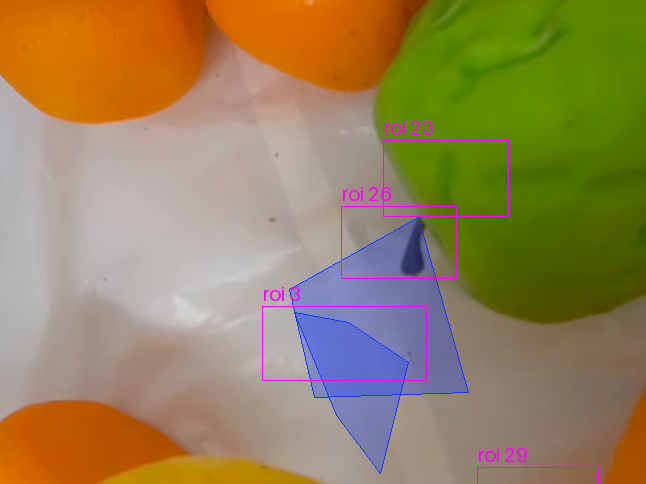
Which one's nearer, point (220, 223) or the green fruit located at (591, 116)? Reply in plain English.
In the depth comparison of point (220, 223) and the green fruit located at (591, 116), the closer one is the green fruit located at (591, 116).
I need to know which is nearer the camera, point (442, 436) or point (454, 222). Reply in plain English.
Of point (442, 436) and point (454, 222), the lower depth value goes to point (454, 222).
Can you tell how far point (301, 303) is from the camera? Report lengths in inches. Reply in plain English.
The camera is separated from point (301, 303) by 7.3 inches.
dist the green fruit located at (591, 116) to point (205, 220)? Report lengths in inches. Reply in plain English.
The green fruit located at (591, 116) and point (205, 220) sit about 4.4 inches from each other.
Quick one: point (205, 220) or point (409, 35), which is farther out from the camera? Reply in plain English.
Looking at point (409, 35) and point (205, 220), the one further back is point (205, 220).
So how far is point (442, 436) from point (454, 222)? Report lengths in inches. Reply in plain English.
The distance of point (442, 436) from point (454, 222) is about 2.7 inches.
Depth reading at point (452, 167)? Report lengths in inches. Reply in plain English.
The camera sees point (452, 167) at a depth of 4.9 inches.
